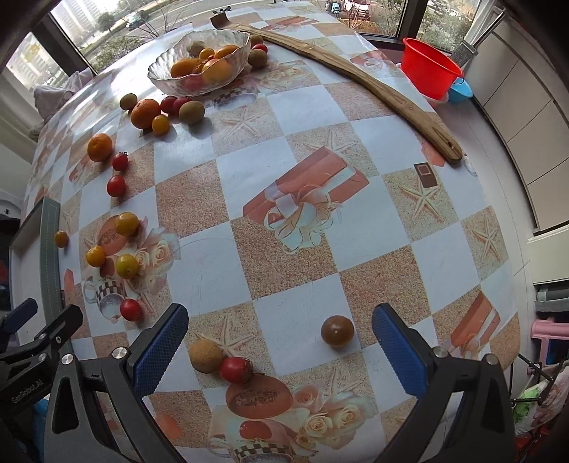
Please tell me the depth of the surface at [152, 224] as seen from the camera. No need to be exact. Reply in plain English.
Along the camera's viewing axis, the surface at [152, 224] is 17cm out.
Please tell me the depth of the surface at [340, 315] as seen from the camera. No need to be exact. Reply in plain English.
Along the camera's viewing axis, the surface at [340, 315] is 15cm out.
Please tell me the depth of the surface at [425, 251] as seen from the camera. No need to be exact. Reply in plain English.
Along the camera's viewing axis, the surface at [425, 251] is 15cm out.
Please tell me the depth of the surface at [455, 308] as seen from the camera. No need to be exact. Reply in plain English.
Along the camera's viewing axis, the surface at [455, 308] is 14cm out.
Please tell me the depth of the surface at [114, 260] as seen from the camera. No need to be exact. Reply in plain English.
Along the camera's viewing axis, the surface at [114, 260] is 17cm out.
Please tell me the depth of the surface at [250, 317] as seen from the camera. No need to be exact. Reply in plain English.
Along the camera's viewing axis, the surface at [250, 317] is 15cm out.
